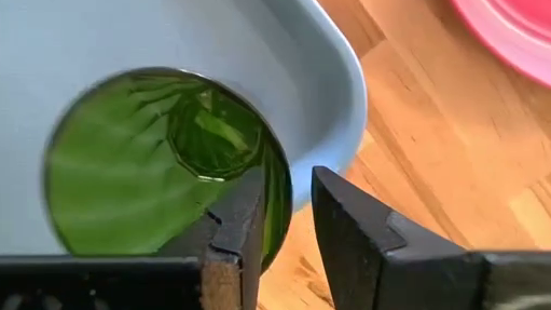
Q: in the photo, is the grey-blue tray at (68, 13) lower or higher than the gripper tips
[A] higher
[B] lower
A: [A] higher
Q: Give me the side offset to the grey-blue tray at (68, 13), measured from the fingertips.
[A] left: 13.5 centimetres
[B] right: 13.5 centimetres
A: [A] left: 13.5 centimetres
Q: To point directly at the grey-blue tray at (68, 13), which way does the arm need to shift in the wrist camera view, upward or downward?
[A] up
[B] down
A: [A] up
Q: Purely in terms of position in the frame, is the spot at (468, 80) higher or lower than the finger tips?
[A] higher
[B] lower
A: [A] higher
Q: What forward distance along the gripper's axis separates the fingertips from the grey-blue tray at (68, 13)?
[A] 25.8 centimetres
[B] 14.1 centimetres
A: [B] 14.1 centimetres
